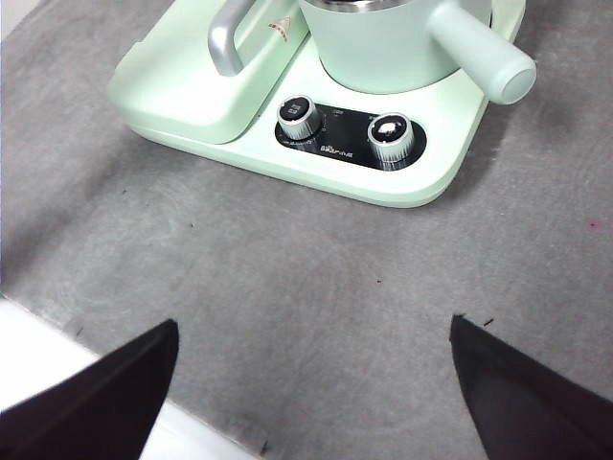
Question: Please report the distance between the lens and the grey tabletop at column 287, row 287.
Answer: Maybe 36.8 cm.

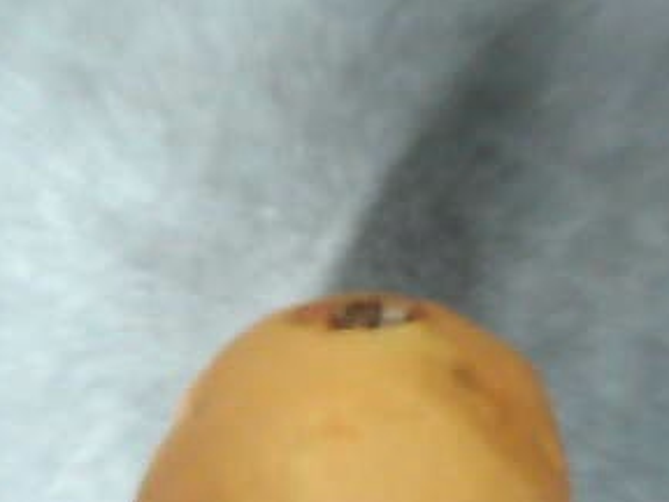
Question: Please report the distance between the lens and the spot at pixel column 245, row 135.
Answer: Maybe 14.4 cm.

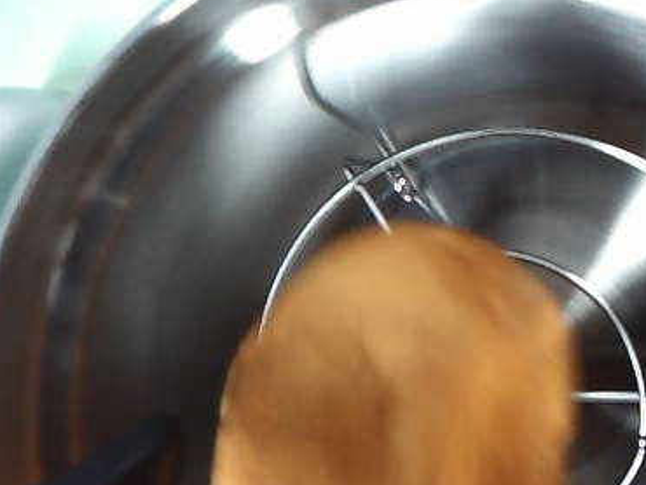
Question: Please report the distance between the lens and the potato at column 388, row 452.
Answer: Maybe 11.0 cm.

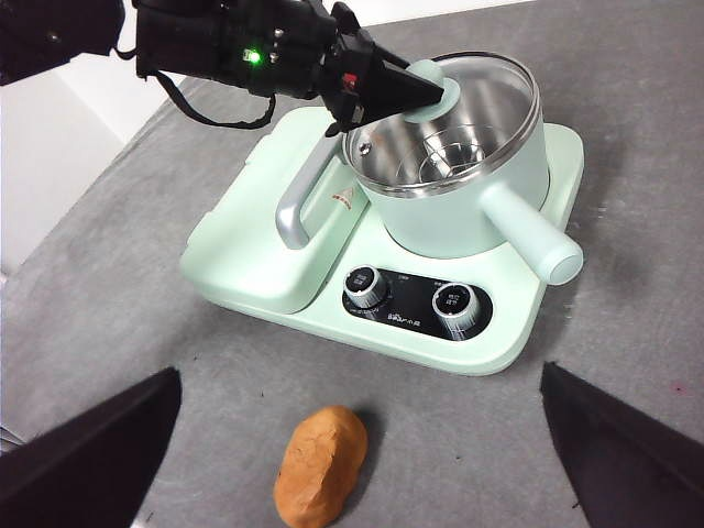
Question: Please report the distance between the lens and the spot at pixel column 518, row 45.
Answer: Maybe 65.6 cm.

